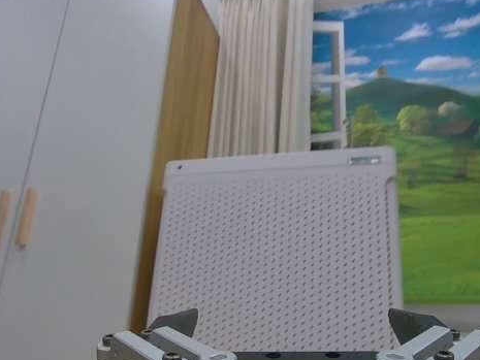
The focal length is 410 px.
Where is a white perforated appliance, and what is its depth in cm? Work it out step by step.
Pixel: (279, 246)
Endpoints: (158, 249), (398, 249)
Span in the image = 398 − 158 = 240 px
True span ≈ 54.4 cm
Depth = focal length × true span / span in the image = 410 × 54.4 / 240 = 92.9 cm
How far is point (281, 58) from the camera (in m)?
1.551
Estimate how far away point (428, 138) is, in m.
1.443
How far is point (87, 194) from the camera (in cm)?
110.1
